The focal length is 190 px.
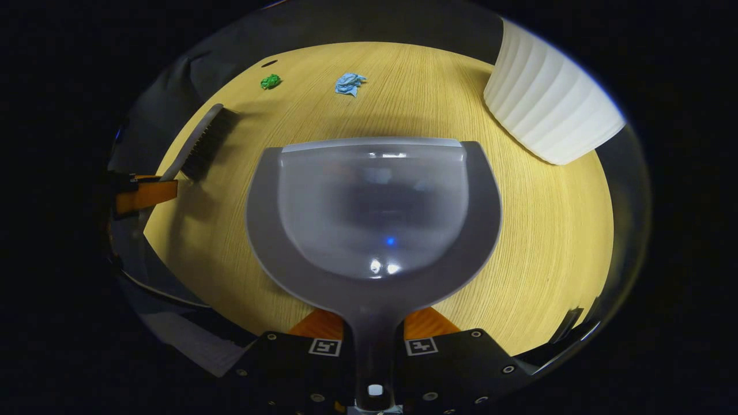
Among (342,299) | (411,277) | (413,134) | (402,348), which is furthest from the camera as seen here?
(413,134)

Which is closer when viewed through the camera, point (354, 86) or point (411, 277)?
point (411, 277)

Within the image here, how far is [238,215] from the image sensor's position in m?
0.174

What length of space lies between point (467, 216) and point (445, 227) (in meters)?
0.025

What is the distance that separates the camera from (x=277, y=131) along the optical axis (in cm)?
20.3

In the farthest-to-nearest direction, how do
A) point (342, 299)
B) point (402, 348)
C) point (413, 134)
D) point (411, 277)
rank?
1. point (413, 134)
2. point (411, 277)
3. point (342, 299)
4. point (402, 348)

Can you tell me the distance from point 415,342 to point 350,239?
0.109 metres

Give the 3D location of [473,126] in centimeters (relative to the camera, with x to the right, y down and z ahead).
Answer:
(13.7, -12.9, 19.3)

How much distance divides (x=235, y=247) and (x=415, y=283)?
191 millimetres

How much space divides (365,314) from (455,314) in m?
0.095

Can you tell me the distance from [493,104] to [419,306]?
0.934ft

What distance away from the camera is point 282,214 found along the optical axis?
0.525 feet

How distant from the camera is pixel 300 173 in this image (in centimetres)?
16.8

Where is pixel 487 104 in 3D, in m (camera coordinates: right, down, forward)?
(0.176, -0.184, 0.189)

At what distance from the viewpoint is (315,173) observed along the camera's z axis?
16.8 cm

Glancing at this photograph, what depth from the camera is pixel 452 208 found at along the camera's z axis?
0.522 ft

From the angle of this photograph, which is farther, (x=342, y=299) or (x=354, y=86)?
(x=354, y=86)

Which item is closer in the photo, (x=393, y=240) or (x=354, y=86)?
(x=393, y=240)

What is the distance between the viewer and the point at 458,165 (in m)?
0.165

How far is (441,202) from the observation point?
16.1 centimetres

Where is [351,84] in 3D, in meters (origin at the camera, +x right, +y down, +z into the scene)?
(-0.027, -0.213, 0.209)

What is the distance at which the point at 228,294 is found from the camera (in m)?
0.149

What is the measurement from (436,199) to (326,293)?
0.131 meters
